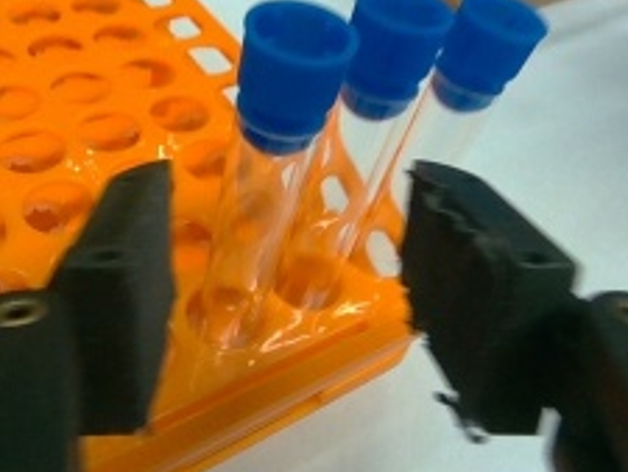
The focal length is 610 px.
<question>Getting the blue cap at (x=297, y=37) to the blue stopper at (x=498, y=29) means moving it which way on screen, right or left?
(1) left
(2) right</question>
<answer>2</answer>
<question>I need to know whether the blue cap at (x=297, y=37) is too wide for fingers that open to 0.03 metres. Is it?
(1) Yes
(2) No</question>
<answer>2</answer>
